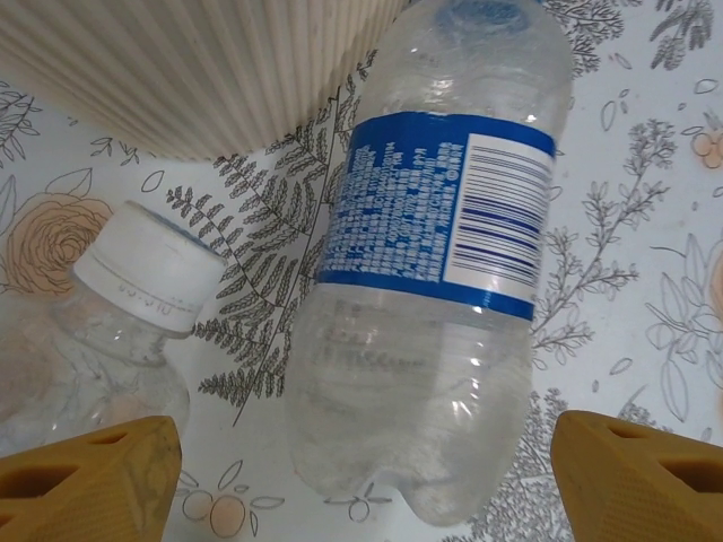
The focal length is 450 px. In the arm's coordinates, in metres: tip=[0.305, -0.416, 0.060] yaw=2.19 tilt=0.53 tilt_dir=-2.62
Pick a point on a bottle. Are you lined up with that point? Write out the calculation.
Bottle: at (410, 369)
Spot straight below the gripper: (365, 436)
Gap right in the image ~ 0.010 m
Gap up in the image ~ 0.014 m
Image right, in the arm's axes = (cos(yaw), sin(yaw)) = (cos(2.19), sin(2.19)) = (-0.580, 0.814)
Image up, in the arm's axes = (-sin(yaw), cos(yaw)) = (-0.814, -0.580)
Move = gap right * image right + gap up * image up = 0.010 * (-0.580, 0.814) + 0.014 * (-0.814, -0.580) = (-0.017, 0.000) m
New position = tip + move = (0.305, -0.416) + (-0.017, 0.000) = (0.288, -0.416) m
Length of the move = sqrt((-0.017)**2 + 0.000**2) = 0.017 m
Lined up (within 0.02 m)? 0.017 < 0.02, so yes
